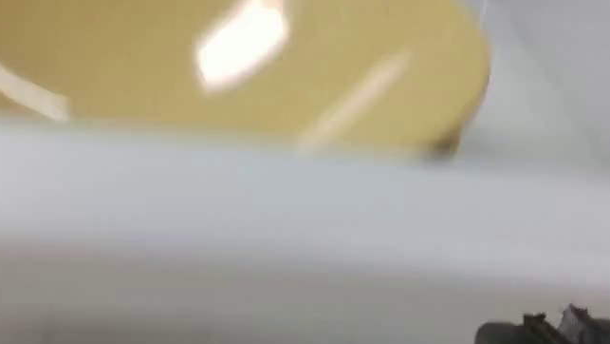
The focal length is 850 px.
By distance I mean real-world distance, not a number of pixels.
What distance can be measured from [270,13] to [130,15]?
0.057m

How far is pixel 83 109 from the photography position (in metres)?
0.322

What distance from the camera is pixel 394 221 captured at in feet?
0.416

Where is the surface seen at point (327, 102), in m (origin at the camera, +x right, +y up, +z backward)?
(0.008, 0.024, -0.301)

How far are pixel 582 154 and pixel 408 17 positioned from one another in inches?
7.24

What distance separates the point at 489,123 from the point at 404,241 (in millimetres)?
340

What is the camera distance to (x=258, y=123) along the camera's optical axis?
315 mm

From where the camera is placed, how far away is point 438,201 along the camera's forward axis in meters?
0.132

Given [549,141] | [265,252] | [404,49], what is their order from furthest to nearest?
[549,141], [404,49], [265,252]

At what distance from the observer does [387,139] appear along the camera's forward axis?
255 millimetres

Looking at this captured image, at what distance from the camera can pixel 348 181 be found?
13.3 cm

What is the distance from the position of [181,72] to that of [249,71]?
28mm

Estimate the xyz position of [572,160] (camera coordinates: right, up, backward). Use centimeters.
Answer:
(13.0, 0.6, -43.3)

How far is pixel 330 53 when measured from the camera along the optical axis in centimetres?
31.2

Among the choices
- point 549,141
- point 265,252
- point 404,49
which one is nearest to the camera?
point 265,252

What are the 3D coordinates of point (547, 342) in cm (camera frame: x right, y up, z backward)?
(3.0, -2.1, -11.1)

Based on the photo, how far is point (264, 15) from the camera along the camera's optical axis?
334 millimetres

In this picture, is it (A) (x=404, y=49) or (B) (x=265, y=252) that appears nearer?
(B) (x=265, y=252)

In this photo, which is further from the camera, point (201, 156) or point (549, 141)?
point (549, 141)

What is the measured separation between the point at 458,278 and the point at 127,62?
236mm

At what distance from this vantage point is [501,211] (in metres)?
0.132
